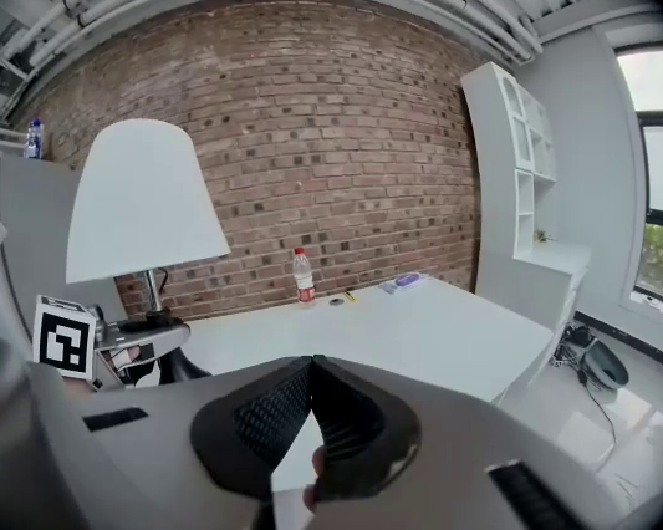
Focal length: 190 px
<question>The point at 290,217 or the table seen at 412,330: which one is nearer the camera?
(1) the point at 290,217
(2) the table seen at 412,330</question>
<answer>2</answer>
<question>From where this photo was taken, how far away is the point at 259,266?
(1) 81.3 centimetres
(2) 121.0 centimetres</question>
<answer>1</answer>
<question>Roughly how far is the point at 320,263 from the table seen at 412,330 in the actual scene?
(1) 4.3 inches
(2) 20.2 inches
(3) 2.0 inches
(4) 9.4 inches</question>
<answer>2</answer>
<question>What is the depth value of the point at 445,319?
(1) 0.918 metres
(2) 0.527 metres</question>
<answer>2</answer>
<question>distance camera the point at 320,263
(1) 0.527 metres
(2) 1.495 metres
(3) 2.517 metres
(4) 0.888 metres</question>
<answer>4</answer>
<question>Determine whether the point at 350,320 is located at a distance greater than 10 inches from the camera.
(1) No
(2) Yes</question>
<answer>2</answer>
